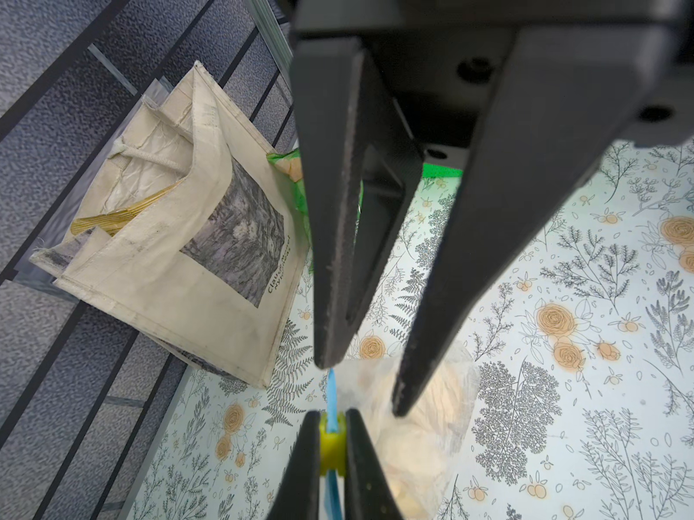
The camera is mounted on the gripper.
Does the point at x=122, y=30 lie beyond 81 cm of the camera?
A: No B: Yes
A
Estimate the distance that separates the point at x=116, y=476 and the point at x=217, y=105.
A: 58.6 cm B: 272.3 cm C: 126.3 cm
A
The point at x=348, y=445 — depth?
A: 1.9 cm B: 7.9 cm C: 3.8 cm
B
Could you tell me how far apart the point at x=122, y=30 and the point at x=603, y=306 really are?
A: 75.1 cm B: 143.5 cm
A
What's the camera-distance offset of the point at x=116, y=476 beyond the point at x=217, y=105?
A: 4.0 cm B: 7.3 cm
B
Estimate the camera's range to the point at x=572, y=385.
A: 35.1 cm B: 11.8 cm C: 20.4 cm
A
